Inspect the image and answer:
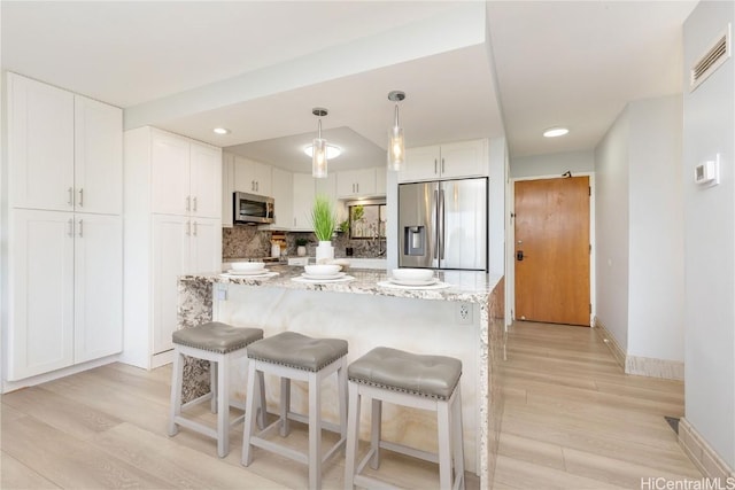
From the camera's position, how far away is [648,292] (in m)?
2.88

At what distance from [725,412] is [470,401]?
3.51ft

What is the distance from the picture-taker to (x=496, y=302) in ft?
5.76

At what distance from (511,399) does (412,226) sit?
1.82 m

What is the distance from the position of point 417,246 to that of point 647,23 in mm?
2334

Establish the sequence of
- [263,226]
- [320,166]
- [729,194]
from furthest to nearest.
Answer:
[263,226]
[320,166]
[729,194]

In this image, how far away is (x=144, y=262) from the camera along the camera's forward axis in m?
3.05

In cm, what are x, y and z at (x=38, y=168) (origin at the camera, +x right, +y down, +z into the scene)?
(-246, -57, 259)

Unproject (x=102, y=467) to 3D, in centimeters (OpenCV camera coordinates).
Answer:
(-130, 109, 170)

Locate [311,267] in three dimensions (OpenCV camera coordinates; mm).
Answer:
(-299, 123, 1864)

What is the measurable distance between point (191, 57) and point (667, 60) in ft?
10.3

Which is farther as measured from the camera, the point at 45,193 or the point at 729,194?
the point at 45,193

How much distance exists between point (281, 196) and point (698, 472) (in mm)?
5031

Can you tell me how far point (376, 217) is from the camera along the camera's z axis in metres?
5.51

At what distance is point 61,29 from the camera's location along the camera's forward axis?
2.00m

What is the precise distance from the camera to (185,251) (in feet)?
10.9

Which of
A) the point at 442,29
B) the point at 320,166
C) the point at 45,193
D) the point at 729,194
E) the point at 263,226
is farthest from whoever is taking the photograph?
the point at 263,226

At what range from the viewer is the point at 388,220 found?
3.78 m

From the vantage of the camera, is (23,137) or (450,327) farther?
(23,137)

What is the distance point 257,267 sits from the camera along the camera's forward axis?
208 cm

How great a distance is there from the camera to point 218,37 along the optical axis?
6.67ft

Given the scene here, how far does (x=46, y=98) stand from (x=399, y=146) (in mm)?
2754

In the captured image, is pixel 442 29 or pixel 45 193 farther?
pixel 45 193
